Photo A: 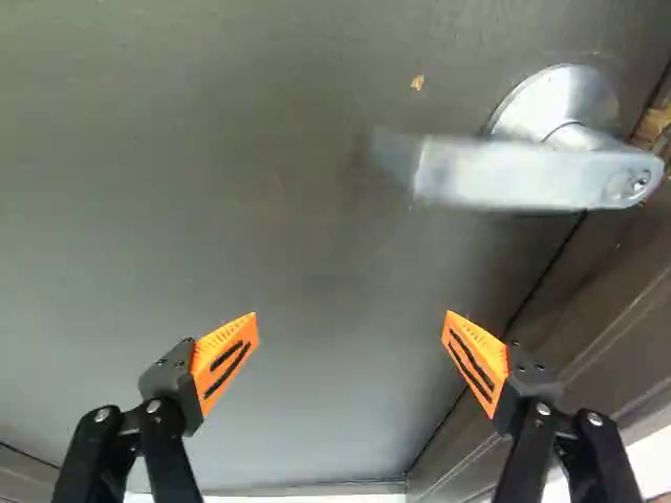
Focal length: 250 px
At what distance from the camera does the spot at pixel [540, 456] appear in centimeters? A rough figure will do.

9 centimetres.

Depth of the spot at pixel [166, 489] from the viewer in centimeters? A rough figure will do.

8 centimetres.

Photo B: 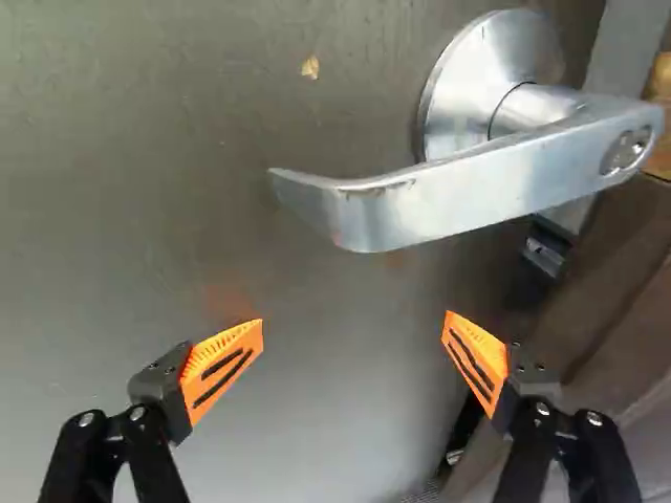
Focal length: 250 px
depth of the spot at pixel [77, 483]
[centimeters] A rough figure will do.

8 centimetres.

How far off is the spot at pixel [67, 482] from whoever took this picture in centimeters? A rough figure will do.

8 centimetres.

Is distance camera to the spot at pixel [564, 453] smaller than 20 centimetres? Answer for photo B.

Yep.

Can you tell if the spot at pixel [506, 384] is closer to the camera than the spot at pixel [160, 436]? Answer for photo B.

Nope.

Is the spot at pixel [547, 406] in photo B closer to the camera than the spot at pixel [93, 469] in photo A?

Nope.

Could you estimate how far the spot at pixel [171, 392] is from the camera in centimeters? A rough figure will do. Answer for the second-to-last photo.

11 centimetres.

